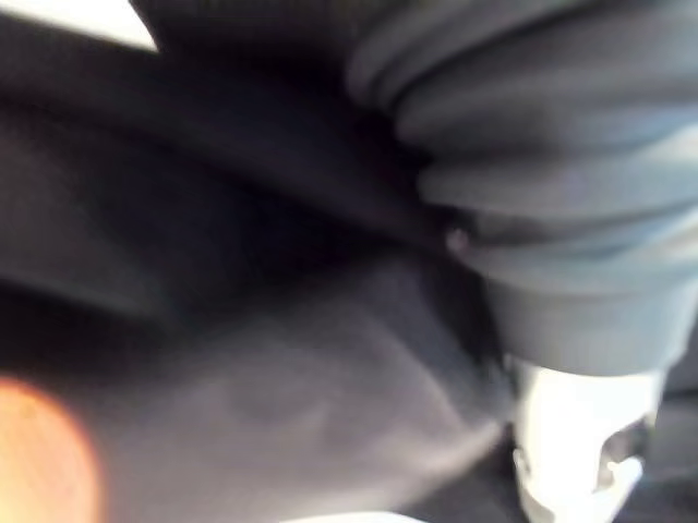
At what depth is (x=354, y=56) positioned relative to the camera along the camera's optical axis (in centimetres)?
6.9

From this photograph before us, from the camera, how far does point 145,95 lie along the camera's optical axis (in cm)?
8.3

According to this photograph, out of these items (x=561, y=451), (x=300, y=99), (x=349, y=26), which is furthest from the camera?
(x=561, y=451)

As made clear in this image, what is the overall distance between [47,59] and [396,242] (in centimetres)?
9.5

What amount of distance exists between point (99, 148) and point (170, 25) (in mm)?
36

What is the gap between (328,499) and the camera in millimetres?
116

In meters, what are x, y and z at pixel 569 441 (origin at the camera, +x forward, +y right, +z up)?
(0.142, 0.089, -0.067)

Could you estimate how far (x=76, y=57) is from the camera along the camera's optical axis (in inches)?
3.18

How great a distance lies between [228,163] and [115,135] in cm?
3.0

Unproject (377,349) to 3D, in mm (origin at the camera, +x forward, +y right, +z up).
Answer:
(96, 6, -19)

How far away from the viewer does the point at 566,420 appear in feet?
0.46

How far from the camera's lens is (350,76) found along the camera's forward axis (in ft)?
0.24

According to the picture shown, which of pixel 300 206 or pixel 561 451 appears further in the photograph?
pixel 561 451

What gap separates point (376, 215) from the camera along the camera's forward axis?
91 millimetres

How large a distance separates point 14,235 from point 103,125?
0.05m

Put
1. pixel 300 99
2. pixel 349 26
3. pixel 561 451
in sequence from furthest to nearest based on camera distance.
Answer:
pixel 561 451 > pixel 300 99 > pixel 349 26

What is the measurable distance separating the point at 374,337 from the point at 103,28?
10.2 cm

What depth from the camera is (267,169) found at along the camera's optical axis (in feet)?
0.28

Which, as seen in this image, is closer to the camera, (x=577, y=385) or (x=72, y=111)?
(x=72, y=111)

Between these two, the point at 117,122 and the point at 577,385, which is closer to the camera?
the point at 117,122

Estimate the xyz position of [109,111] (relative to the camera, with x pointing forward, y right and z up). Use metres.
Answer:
(0.084, -0.061, 0.042)

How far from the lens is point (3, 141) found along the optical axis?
91 mm

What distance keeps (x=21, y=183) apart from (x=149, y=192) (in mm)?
38
